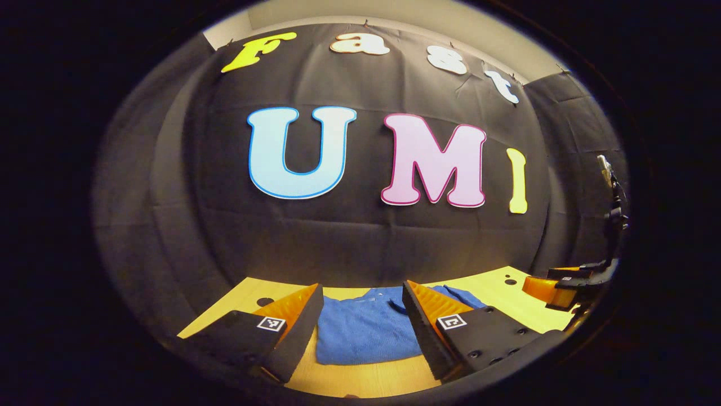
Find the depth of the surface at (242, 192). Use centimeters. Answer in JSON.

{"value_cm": 46.7}

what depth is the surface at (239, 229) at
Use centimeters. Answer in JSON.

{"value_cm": 48.3}

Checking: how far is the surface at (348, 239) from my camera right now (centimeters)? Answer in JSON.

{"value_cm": 51.1}

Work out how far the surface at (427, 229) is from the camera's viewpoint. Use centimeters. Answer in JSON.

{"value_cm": 52.5}

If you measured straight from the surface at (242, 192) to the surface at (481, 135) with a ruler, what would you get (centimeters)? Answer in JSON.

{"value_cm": 83.4}

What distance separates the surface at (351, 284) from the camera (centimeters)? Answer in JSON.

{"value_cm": 53.6}

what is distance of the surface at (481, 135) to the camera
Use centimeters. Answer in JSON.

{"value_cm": 48.8}

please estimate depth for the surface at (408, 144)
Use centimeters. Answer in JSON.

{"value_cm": 48.0}

